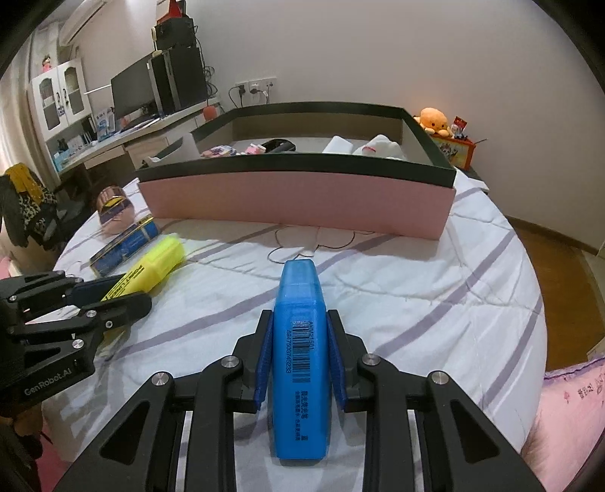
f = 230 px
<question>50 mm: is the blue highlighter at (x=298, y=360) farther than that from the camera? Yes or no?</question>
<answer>Yes.</answer>
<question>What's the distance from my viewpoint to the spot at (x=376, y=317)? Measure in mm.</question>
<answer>About 116 mm.</answer>
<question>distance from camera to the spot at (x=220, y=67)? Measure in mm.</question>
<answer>About 996 mm.</answer>
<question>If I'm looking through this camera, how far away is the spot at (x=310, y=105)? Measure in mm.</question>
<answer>About 310 mm.</answer>
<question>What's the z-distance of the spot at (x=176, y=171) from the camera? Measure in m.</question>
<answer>About 0.170 m.</answer>
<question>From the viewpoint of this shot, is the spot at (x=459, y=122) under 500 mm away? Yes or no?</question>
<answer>No.</answer>
